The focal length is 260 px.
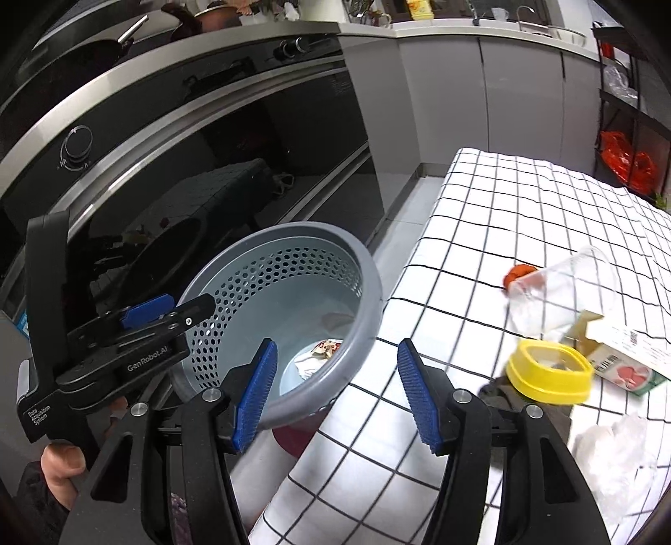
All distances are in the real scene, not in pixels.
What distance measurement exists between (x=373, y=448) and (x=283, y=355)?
35.8cm

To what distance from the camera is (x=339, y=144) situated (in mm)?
604

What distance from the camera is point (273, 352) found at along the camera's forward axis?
11.1 centimetres

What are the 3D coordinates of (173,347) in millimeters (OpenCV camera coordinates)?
(-100, 37, 132)

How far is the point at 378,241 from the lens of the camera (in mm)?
955

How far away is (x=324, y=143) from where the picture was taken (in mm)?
558

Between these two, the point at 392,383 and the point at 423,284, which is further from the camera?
the point at 423,284

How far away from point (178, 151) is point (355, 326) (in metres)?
0.353

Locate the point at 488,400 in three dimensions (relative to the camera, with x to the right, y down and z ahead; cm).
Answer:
(9.9, 7.5, 13.6)

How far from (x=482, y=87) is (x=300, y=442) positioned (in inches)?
51.91

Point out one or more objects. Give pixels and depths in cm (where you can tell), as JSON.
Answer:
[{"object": "white black-checked cloth", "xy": [524, 201], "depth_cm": 28.8}, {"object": "yellow plastic ring-shaped lid", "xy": [550, 371]}, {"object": "crinkled clear plastic bag", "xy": [617, 453]}, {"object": "small printed carton", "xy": [629, 356]}, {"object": "orange-red crumpled scrap", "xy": [518, 275]}]

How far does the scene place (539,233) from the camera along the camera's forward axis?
24.7cm

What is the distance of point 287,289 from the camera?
423 millimetres

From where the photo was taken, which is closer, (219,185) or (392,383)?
(392,383)

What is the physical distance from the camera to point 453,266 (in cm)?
25.3

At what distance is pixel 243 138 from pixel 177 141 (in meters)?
0.130

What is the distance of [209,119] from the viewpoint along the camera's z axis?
0.312 metres

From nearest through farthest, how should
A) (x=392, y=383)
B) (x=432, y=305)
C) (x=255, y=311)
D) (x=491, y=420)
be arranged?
(x=491, y=420) < (x=392, y=383) < (x=432, y=305) < (x=255, y=311)
